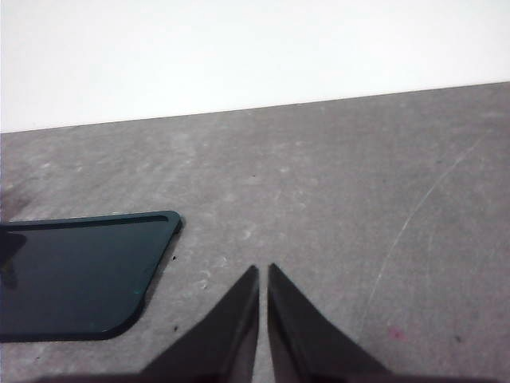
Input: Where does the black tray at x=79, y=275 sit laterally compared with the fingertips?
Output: 16.9 centimetres left, approximately.
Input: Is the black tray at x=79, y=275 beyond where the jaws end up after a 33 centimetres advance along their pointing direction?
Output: no
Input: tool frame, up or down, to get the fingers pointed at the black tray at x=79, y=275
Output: You'd move down.
